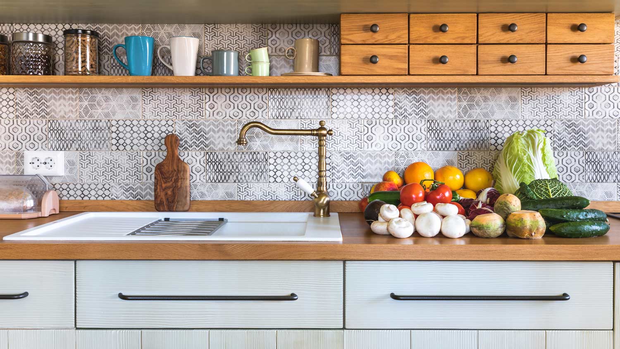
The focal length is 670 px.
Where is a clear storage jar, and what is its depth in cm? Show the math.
Pixel: (81, 52)
Edge pixels: (79, 29), (83, 74)
Apparent size = sqrt((83 - 79)^2 + (74 - 29)^2) = 45 px
True size: about 13.8 cm
Depth = focal length * true size / apparent size = 670 * 13.8 / 45 = 205.5 cm
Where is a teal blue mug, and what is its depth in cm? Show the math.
Pixel: (137, 54)
Edge pixels: (132, 37), (144, 75)
Apparent size = sqrt((144 - 132)^2 + (75 - 37)^2) = 40 px
True size: about 12.3 cm
Depth = focal length * true size / apparent size = 670 * 12.3 / 40 = 206.0 cm
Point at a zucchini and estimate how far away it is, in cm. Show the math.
Pixel: (555, 203)
Edge pixels: (521, 205), (589, 201)
Apparent size = sqrt((589 - 521)^2 + (205 - 201)^2) = 68 px
True size: about 17.9 cm
Depth = focal length * true size / apparent size = 670 * 17.9 / 68 = 176.4 cm
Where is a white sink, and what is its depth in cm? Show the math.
Pixel: (226, 232)
Edge pixels: (5, 237), (338, 224)
Apparent size = sqrt((338 - 5)^2 + (237 - 224)^2) = 333 px
True size: about 97.3 cm
Depth = focal length * true size / apparent size = 670 * 97.3 / 333 = 195.8 cm
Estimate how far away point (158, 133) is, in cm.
215.1
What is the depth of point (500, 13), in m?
1.961
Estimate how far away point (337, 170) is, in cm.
215.5
